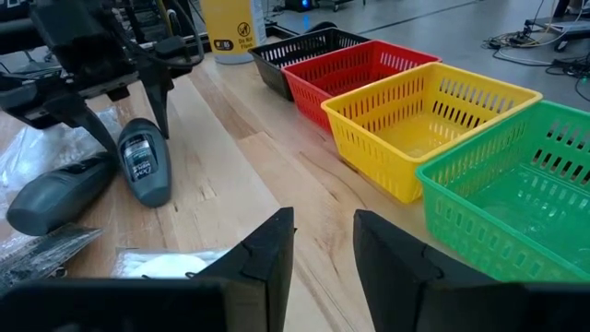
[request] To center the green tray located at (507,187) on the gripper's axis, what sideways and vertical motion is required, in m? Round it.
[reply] To line the gripper up with the green tray located at (507,187) in its own frame, it should move 0.17 m right and 0.05 m down.
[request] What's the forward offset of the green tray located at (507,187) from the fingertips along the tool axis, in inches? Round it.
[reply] 5 in.
